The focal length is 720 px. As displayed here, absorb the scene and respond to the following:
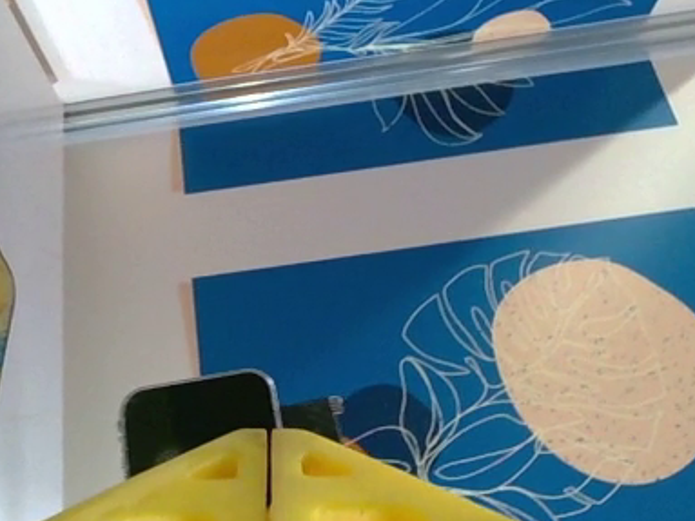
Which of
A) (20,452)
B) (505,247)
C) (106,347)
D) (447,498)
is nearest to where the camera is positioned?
(447,498)

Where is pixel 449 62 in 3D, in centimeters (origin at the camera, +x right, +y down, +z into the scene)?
(13.0, -25.8, 93.1)

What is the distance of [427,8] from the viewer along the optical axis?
0.851 m

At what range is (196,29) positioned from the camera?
0.798m

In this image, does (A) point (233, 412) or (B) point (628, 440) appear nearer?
(A) point (233, 412)

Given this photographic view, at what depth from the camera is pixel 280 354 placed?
0.792m

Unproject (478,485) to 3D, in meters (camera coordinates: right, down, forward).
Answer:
(0.128, 0.224, 0.755)

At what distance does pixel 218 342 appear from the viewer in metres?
0.791

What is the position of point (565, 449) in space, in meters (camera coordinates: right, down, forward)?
(0.218, 0.190, 0.775)

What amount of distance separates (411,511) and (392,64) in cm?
89.0

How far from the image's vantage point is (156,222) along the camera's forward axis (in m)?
0.843

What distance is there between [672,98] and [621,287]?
0.903ft

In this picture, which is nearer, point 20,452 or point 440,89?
point 20,452

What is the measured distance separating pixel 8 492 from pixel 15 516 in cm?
2.4

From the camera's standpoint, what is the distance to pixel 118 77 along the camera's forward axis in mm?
847

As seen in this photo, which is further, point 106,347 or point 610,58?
point 610,58

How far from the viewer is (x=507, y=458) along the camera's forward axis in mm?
767

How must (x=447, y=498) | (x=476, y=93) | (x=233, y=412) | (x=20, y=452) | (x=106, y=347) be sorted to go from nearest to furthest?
(x=447, y=498) → (x=233, y=412) → (x=20, y=452) → (x=106, y=347) → (x=476, y=93)

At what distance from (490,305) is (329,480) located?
0.770 metres

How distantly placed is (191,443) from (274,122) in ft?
2.480

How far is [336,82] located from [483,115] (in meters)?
0.192

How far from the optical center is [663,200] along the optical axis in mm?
893

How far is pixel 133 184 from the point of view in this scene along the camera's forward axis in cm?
86.1
